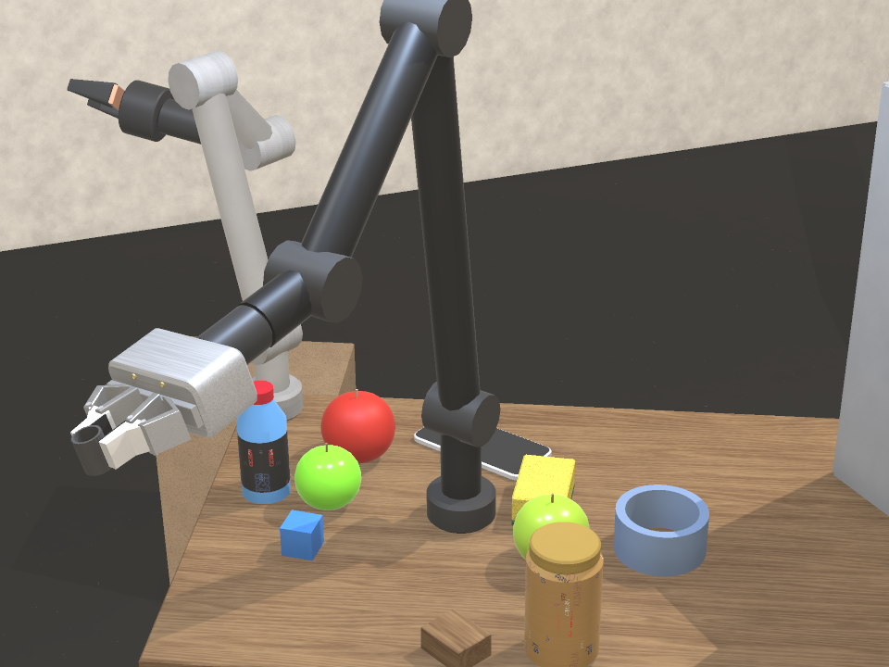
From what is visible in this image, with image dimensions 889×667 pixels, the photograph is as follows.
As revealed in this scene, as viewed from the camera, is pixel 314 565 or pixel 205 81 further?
pixel 205 81

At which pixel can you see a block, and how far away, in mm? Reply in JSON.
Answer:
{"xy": [302, 534], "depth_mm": 1641}

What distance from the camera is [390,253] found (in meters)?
4.524

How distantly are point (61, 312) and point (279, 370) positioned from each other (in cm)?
248.0

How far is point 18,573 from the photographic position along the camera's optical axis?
3212mm

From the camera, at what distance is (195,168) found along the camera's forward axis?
4.645 meters

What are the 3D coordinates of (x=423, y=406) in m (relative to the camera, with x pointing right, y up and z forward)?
(-0.021, -0.075, 1.652)

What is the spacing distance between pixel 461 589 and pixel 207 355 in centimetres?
49.8

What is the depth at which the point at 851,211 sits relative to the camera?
4758 mm

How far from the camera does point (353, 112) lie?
15.547 feet

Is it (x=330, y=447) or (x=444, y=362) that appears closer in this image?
(x=444, y=362)

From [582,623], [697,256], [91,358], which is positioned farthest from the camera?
[697,256]

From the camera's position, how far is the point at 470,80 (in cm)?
482.5

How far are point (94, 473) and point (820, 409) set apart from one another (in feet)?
9.222

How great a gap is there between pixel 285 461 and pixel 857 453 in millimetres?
621

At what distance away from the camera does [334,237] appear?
4.361 feet

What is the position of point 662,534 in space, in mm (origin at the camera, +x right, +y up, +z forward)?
(219, -202, 1607)

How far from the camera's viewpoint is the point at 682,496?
167.2cm
